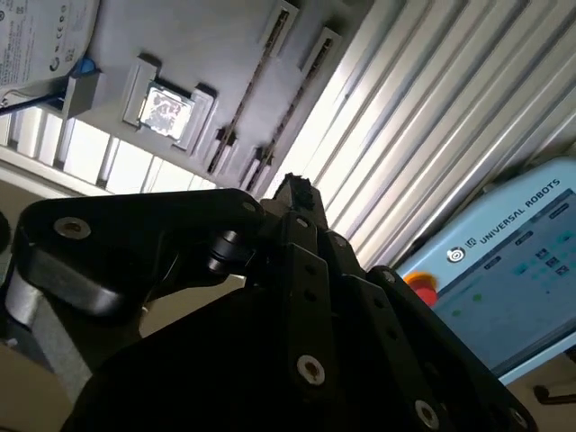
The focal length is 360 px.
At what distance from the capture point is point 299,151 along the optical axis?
12.53 inches

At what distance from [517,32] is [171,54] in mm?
267

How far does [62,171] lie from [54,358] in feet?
1.046

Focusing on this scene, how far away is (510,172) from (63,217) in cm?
36.3

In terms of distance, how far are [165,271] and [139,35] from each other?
243 mm

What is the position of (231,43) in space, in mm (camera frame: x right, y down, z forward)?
(-42, -130, 269)

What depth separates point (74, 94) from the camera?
253 mm

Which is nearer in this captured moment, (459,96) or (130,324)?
(130,324)

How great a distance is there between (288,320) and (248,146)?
0.253 metres

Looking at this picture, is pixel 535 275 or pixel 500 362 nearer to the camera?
pixel 535 275

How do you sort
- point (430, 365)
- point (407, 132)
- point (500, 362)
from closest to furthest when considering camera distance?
point (430, 365) → point (407, 132) → point (500, 362)

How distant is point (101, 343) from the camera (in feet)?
0.210

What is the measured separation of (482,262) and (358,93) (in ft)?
0.668

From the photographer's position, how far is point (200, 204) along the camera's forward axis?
100 millimetres

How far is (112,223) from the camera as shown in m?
0.078

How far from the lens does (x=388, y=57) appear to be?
280 mm

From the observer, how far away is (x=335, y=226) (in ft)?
1.176

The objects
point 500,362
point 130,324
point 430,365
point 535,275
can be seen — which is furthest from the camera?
point 500,362

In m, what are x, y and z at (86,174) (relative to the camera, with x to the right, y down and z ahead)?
(-0.186, -0.038, 0.329)

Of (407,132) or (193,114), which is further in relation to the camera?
(407,132)

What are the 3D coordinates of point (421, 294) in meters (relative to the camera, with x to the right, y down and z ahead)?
(0.126, 0.075, 0.333)

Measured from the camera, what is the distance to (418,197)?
342 millimetres

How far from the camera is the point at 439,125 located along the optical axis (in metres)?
0.307
